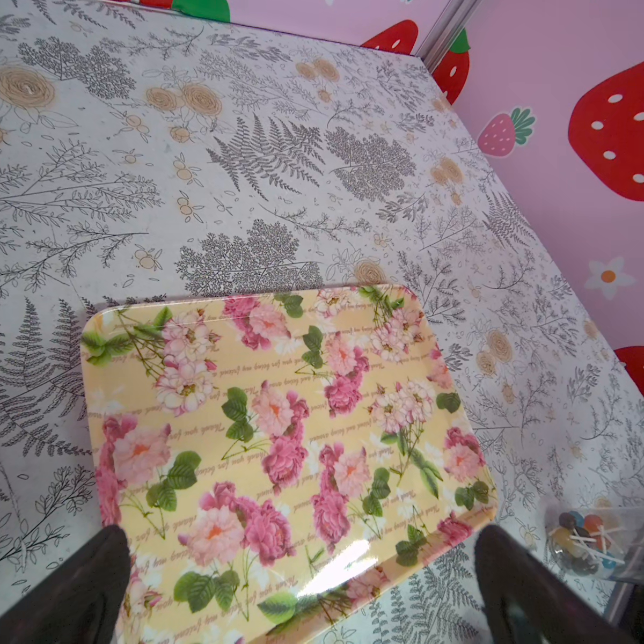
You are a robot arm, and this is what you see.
Input: How far forward, along the gripper's axis, is the tray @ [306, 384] from the tips of the jaws, in cm? No need to be exact.
Output: Along the gripper's pointing direction, the tray lies ahead of the fingertips by 17 cm.
